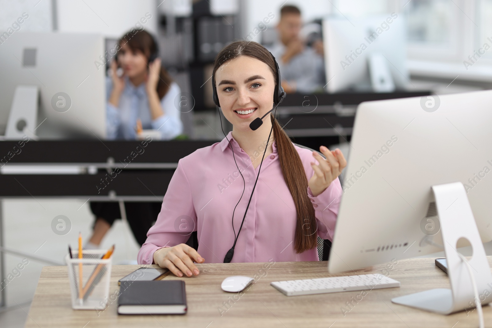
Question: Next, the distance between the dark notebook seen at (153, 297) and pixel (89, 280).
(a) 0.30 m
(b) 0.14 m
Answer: b

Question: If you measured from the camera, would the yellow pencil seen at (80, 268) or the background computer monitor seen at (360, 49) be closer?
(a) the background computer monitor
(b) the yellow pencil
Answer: b

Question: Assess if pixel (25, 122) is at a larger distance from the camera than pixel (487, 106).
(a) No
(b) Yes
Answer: b

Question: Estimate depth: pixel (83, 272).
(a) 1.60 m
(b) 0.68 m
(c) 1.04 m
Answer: a

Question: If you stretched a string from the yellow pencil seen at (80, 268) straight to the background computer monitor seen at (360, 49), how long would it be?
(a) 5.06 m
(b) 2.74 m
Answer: b

